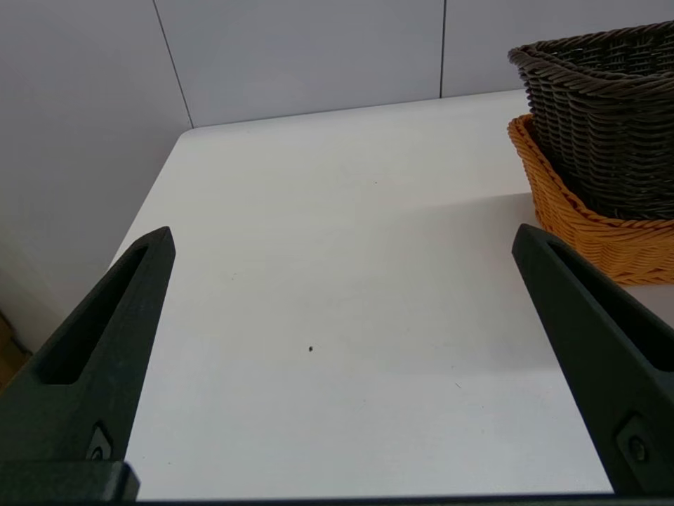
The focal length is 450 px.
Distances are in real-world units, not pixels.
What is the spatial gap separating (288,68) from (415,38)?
188mm

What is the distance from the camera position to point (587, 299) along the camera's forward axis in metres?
0.092

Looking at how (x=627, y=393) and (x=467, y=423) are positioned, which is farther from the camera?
(x=467, y=423)

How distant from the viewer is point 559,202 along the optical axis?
1.122 ft

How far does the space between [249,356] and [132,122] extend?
53.3 centimetres

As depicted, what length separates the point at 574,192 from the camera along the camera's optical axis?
363mm

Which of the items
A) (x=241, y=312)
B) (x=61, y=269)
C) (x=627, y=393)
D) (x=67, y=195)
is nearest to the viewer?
(x=627, y=393)

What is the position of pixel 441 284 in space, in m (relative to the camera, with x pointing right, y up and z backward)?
(0.093, -0.028, -0.408)

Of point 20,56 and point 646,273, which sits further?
point 20,56

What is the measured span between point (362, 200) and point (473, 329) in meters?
0.211

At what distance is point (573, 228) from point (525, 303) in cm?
8.1

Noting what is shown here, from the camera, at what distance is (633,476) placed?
7.9 cm

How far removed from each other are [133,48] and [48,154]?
0.263 metres

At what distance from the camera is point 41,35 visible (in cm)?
63.2

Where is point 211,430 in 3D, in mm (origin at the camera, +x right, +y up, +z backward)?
(-90, -126, -317)

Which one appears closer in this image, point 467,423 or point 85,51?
point 467,423

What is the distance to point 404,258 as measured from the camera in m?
0.439

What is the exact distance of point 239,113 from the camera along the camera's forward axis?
2.357 ft

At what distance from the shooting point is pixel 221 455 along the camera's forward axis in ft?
0.988

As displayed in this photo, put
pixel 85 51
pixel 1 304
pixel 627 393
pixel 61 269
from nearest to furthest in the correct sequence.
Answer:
pixel 627 393, pixel 85 51, pixel 61 269, pixel 1 304

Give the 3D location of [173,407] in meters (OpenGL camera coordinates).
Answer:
(-0.123, -0.117, -0.333)

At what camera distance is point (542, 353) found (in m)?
0.344

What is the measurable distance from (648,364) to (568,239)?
1.008ft
